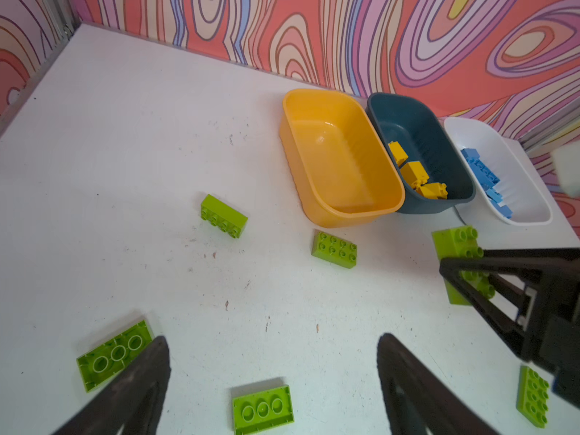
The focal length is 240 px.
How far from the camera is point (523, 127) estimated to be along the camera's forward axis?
0.753 m

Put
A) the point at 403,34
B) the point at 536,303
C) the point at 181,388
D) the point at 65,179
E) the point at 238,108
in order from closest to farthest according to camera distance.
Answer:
1. the point at 536,303
2. the point at 181,388
3. the point at 65,179
4. the point at 238,108
5. the point at 403,34

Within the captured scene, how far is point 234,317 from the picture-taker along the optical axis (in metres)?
0.300

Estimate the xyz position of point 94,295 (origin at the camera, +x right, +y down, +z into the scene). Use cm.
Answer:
(-22.4, 8.4, 26.1)

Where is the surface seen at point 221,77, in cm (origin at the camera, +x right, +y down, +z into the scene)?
(-14.3, -27.1, 48.7)

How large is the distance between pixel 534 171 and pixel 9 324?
1.065m

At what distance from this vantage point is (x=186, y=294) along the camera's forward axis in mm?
293

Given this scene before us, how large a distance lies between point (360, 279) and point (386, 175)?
17.1 centimetres

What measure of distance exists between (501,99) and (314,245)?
67.6 cm

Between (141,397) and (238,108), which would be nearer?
(141,397)

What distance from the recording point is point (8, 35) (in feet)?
1.149

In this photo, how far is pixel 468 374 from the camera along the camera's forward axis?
1.214ft

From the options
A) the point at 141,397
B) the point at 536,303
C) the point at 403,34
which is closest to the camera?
the point at 141,397

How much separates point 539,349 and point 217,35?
63.9 centimetres

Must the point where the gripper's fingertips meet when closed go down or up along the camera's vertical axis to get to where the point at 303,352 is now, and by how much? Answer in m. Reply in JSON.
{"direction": "down", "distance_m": 0.108}

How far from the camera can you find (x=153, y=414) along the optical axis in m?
0.079

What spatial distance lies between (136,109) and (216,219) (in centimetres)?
24.5

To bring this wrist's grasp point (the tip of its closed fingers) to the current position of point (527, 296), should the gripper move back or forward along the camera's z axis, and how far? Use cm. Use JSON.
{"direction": "forward", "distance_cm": 8.4}

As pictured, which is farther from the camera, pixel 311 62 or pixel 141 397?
pixel 311 62

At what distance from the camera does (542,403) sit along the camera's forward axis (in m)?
0.373

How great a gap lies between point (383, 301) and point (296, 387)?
172mm

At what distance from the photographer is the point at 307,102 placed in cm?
46.1

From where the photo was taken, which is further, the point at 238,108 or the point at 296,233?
the point at 238,108

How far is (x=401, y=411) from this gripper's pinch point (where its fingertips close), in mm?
48

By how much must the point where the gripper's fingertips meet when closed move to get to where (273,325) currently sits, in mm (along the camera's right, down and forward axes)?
(-14, 79, 217)

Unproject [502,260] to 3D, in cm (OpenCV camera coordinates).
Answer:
(15.5, 2.9, 19.2)

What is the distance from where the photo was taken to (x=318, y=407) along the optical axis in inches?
11.41
